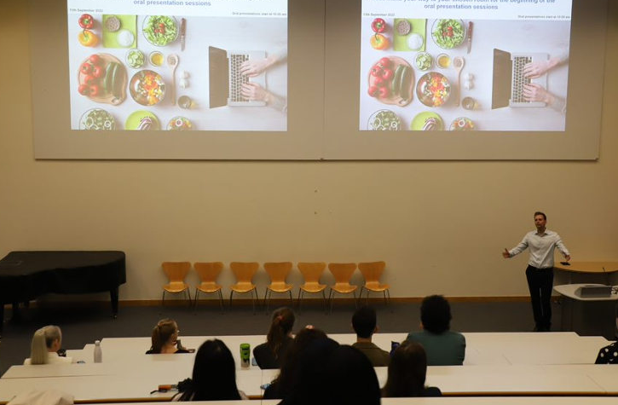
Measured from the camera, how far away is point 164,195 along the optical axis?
975cm

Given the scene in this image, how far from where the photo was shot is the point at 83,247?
9.81 m

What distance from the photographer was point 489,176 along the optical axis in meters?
9.90

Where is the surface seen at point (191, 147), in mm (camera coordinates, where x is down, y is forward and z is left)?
(-683, 9646, 1472)

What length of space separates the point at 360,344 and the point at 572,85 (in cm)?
584

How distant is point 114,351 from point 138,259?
3629mm

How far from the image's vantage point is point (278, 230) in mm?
9907

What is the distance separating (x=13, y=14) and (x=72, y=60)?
2.87ft

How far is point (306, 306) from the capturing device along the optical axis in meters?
9.94

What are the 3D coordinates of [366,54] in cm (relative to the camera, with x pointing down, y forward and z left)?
(-184, 959, -71)

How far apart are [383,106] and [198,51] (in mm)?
2404

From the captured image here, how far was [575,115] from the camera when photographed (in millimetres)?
9822

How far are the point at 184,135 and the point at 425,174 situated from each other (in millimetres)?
3101

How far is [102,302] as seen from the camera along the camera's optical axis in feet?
32.7

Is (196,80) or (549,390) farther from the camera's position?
(196,80)

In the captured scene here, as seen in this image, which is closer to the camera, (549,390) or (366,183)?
(549,390)

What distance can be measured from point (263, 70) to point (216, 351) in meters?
5.94

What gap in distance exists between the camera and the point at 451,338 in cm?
563

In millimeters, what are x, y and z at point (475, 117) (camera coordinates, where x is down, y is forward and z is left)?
(-1088, 9768, -2122)

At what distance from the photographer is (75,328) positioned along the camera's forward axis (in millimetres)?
9067

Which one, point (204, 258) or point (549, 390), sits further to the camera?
point (204, 258)
